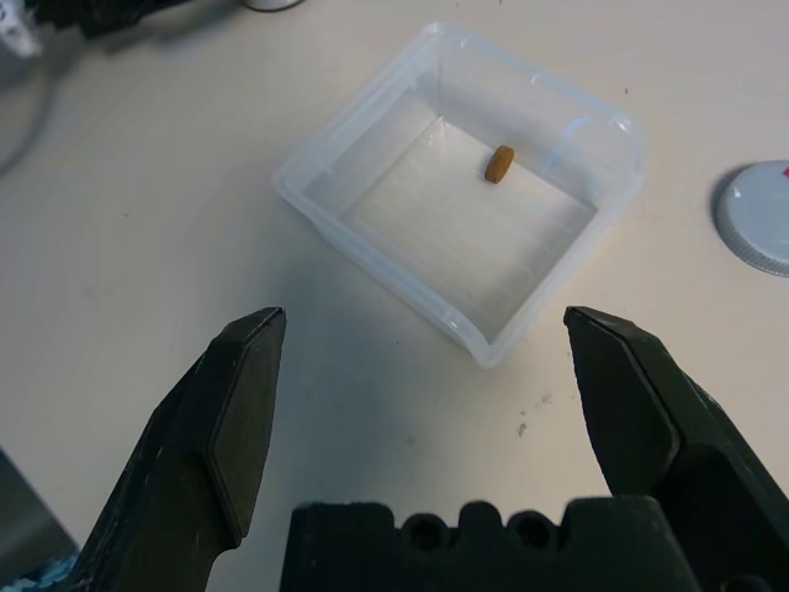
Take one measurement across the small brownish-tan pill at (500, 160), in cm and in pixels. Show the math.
Physical size ≈ 1.8 cm
Endpoints: (490, 181), (508, 146)
Apparent size = √((508 − 490)² + (181 − 146)²) = 39 px
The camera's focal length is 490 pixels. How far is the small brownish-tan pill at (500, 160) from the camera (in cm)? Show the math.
Depth = focal length × physical size / apparent size = 490 × 1.8 / 39 = 22.6 cm
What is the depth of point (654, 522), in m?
0.061
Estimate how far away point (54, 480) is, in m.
0.207
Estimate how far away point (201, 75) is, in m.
0.295
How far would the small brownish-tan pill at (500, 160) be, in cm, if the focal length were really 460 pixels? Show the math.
Depth = focal length × physical size / apparent size = 460 × 1.8 / 39 = 21.2 cm
